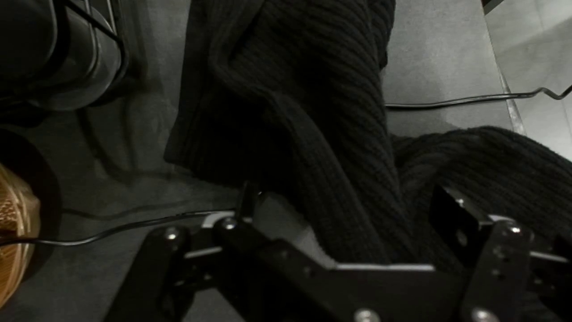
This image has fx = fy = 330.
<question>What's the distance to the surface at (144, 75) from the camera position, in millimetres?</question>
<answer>295 millimetres</answer>
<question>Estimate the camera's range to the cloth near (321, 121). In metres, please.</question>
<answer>0.162 metres</answer>
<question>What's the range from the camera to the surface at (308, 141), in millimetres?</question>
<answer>144 millimetres</answer>
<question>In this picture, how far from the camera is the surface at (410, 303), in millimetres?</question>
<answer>83 millimetres</answer>
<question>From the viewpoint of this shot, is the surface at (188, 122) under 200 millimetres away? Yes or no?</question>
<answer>No</answer>
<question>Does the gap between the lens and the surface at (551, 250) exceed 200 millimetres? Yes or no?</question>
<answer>No</answer>
